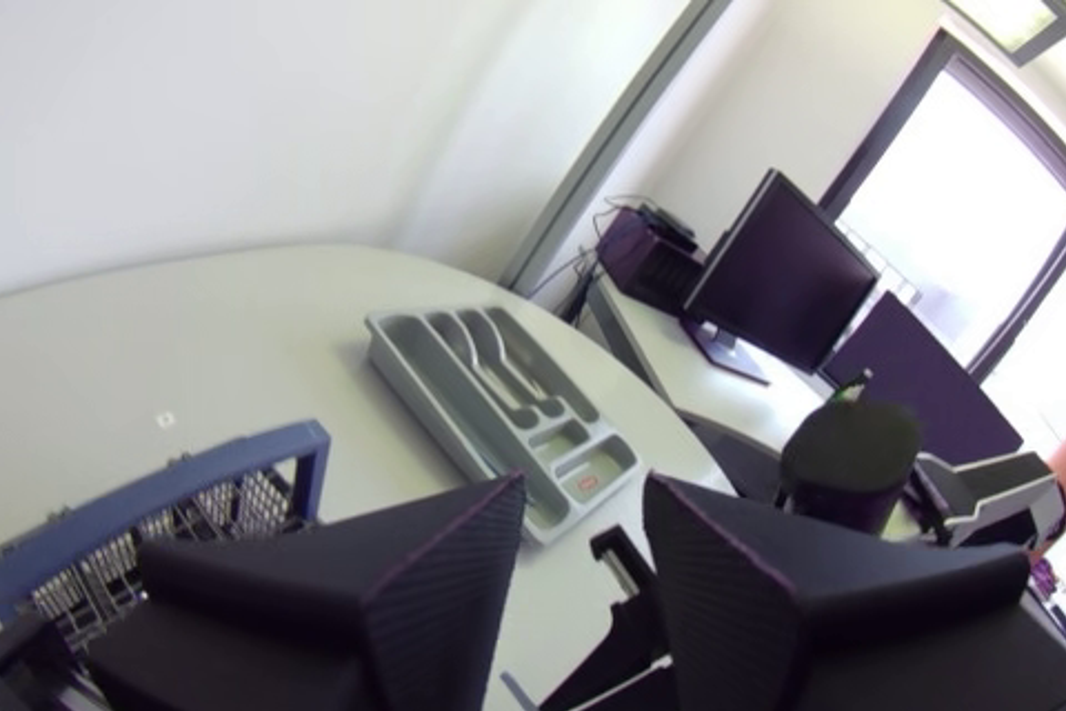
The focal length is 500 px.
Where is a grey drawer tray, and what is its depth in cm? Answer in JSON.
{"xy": [556, 445], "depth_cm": 68.6}
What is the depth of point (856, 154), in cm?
188.2
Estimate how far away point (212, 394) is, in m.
0.424
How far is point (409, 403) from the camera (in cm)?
58.8
